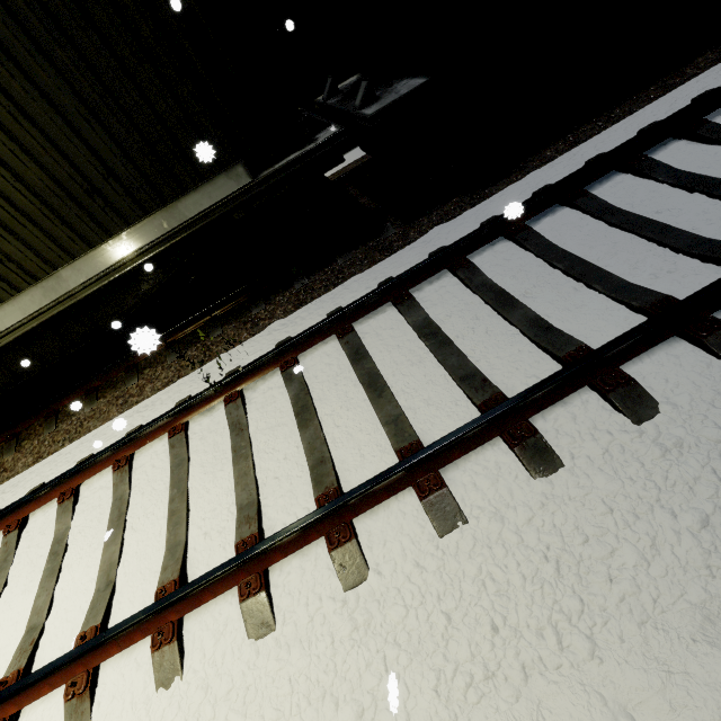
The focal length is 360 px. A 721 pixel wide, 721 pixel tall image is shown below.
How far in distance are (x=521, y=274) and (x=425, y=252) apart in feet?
4.67

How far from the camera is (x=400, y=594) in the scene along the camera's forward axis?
2.37m

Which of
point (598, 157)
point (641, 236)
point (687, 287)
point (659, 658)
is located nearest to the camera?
point (659, 658)

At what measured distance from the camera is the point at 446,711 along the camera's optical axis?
2.01 m

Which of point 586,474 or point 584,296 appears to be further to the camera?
point 584,296

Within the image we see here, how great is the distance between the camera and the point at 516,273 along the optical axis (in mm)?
3830

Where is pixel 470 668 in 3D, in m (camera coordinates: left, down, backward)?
(-0.63, 1.77, -2.07)

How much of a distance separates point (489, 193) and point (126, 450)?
5.92 meters

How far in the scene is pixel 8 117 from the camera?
3744mm

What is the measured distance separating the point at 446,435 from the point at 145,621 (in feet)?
8.84

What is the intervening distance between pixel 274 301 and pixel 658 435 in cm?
482

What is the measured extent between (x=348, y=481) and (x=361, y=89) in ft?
16.3

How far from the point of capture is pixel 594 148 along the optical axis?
4891 millimetres

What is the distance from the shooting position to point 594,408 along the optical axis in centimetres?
262

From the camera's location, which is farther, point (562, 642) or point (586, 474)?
point (586, 474)

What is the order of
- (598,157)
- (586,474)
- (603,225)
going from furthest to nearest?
(598,157)
(603,225)
(586,474)

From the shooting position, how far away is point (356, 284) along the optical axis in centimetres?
504

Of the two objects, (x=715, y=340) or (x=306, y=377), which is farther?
(x=306, y=377)

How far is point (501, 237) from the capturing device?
14.1 ft

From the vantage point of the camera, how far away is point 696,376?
97.6 inches

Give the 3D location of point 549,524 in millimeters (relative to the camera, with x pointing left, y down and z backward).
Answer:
(-1208, 1050, -2309)

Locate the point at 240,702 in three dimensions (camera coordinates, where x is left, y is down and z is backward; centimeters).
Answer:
(78, 223, -235)

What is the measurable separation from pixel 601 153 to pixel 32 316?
24.9 feet
